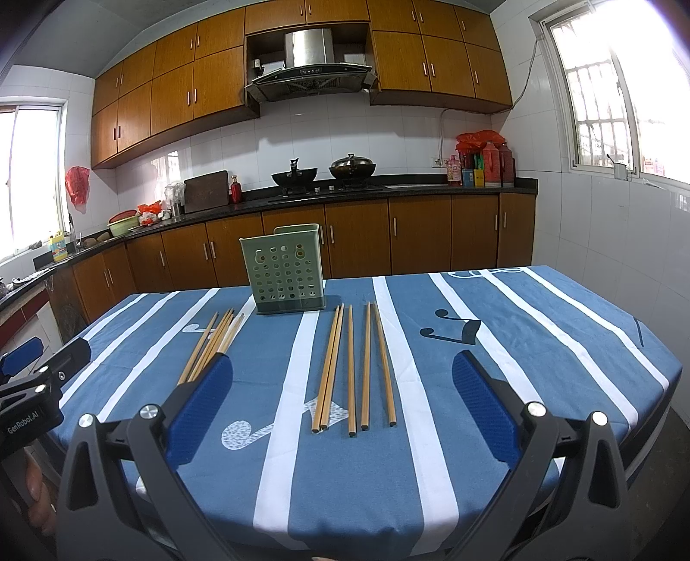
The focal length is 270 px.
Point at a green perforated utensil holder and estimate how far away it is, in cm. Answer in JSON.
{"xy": [283, 262], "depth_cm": 43.9}
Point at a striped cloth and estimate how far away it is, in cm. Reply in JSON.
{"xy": [399, 491], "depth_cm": 16.1}
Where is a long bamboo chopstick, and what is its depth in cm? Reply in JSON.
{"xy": [382, 338], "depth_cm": 37.1}
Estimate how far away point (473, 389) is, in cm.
9.1
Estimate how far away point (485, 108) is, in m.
1.669
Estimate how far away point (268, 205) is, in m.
1.495
